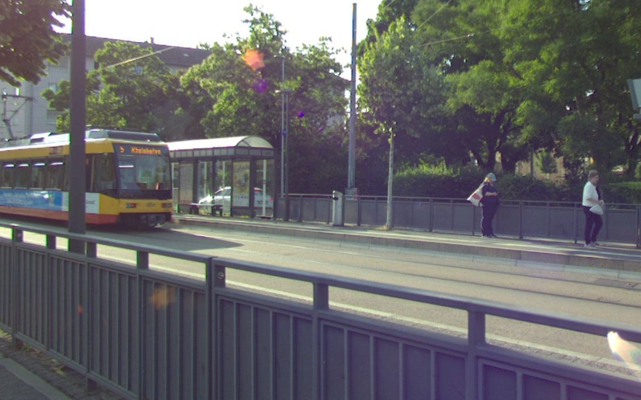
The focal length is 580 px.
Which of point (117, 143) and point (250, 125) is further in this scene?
point (250, 125)

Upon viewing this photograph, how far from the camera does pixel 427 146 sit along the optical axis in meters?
35.4

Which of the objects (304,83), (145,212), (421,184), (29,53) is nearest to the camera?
(29,53)

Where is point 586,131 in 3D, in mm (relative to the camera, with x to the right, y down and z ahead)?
(9332, -2326, 19358)

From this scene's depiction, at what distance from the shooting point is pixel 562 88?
19294 mm

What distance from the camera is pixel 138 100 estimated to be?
46.4m

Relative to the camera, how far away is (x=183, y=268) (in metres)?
11.4

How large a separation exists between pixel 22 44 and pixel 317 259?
6607 millimetres

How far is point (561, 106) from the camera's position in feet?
69.6

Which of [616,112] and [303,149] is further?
[303,149]

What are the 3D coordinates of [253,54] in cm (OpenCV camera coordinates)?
(-401, -867, 3539)

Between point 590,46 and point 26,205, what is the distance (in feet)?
70.5

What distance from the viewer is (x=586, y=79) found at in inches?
746

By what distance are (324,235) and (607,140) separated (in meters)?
11.0

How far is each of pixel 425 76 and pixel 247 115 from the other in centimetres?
2354

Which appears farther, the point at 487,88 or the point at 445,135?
the point at 445,135

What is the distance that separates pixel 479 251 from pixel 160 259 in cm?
668

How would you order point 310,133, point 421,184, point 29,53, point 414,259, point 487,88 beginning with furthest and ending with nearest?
point 310,133
point 421,184
point 487,88
point 414,259
point 29,53

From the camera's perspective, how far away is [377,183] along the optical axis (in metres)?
33.7

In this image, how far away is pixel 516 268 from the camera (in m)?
11.0

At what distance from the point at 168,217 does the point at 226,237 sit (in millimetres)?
2247

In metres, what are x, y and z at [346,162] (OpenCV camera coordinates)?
(1.59, -2.19, 34.38)

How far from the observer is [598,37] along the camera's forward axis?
1714 centimetres
